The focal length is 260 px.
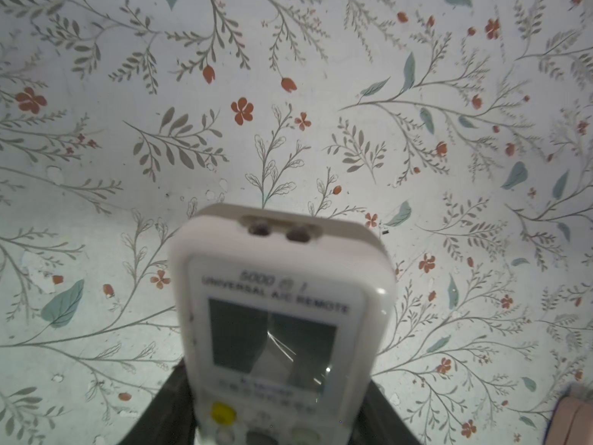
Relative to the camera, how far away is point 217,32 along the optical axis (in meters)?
0.170

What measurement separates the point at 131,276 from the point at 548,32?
0.414m

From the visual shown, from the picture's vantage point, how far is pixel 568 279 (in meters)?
0.303

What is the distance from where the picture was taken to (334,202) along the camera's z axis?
209mm

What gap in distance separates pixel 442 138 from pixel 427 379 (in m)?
0.206

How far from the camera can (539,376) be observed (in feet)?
0.987

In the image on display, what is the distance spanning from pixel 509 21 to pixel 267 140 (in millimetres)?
248

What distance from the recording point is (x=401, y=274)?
0.771 ft

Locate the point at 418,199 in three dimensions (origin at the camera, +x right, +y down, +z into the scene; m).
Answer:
(0.104, -0.019, 0.235)

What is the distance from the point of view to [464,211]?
0.826 feet

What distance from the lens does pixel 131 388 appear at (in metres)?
0.169

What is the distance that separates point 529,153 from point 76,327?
0.407 m

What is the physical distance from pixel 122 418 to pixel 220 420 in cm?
15.7

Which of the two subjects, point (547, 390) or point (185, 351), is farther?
point (547, 390)

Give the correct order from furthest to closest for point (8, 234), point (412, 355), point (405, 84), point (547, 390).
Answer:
point (547, 390) > point (412, 355) > point (405, 84) > point (8, 234)

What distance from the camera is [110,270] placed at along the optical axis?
159 mm

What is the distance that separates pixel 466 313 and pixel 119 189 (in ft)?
1.025

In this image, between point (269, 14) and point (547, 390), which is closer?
point (269, 14)

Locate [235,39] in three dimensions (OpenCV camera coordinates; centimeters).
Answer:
(-4.3, -11.9, 17.4)

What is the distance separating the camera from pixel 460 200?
0.249 meters

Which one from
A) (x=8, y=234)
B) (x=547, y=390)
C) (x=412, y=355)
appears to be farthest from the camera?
(x=547, y=390)

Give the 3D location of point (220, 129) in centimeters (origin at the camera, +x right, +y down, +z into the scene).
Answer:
(-5.5, -6.2, 17.6)

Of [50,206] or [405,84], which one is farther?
[405,84]
